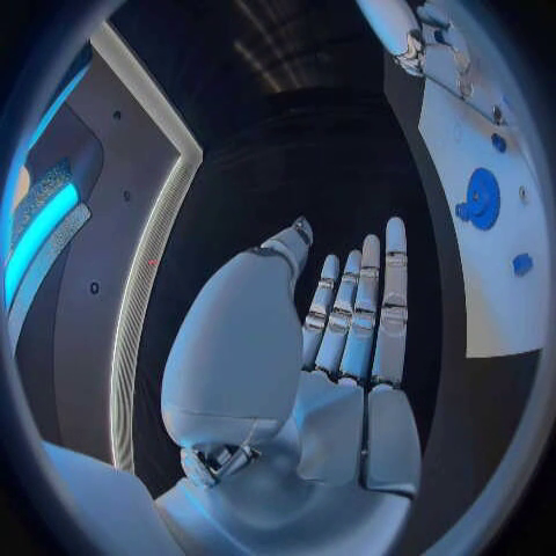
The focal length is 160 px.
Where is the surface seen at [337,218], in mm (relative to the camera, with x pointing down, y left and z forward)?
(-216, -255, 660)

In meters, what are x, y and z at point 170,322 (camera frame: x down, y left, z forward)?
(0.234, 0.728, 0.871)

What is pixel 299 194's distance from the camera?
0.77 m

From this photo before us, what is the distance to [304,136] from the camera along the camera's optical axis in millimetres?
877

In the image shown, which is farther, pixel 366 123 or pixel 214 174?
pixel 214 174

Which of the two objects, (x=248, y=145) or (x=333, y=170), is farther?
(x=248, y=145)

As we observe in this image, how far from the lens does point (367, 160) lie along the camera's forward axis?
2.197ft

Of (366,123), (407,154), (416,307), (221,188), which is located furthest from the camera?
(221,188)

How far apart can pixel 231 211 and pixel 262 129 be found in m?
0.70

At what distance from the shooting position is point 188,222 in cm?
108.7

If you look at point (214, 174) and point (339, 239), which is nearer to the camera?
point (339, 239)

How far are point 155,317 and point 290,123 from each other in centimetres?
156.4

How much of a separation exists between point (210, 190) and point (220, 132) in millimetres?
634

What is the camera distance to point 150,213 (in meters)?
1.04

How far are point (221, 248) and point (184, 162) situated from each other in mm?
1091

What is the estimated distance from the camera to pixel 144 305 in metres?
1.00

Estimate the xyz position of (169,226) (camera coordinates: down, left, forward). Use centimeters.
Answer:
(-37.4, 100.0, 117.2)

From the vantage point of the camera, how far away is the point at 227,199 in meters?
0.97

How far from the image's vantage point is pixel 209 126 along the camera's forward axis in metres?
1.20

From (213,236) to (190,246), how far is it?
231mm

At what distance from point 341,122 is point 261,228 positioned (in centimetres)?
80.5

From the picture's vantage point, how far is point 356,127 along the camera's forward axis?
74.8cm

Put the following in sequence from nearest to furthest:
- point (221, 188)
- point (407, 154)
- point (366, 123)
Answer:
point (407, 154) < point (366, 123) < point (221, 188)
